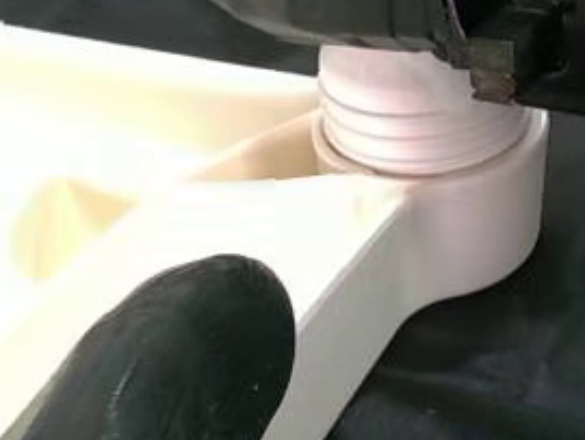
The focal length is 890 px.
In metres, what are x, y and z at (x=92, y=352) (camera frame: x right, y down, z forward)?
(-0.017, 0.011, 0.078)

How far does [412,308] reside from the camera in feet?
0.694

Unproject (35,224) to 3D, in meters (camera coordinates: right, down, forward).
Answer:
(-0.062, 0.001, 0.229)

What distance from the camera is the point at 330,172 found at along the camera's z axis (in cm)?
20.8

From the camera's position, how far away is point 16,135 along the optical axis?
26.7 cm

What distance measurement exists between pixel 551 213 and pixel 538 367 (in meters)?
0.058

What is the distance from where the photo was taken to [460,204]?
0.198 m

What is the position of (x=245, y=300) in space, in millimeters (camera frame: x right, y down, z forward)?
(-4, 8, 91)

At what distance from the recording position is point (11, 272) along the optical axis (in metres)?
0.221

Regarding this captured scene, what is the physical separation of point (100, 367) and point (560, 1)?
4.10 inches

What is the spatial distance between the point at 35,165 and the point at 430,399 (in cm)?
12.8

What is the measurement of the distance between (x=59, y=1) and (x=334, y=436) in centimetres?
25.1

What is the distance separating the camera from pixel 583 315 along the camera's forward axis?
0.206 metres

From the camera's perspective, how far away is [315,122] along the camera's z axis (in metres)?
0.214

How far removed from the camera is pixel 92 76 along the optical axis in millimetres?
249

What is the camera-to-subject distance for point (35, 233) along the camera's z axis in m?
0.227
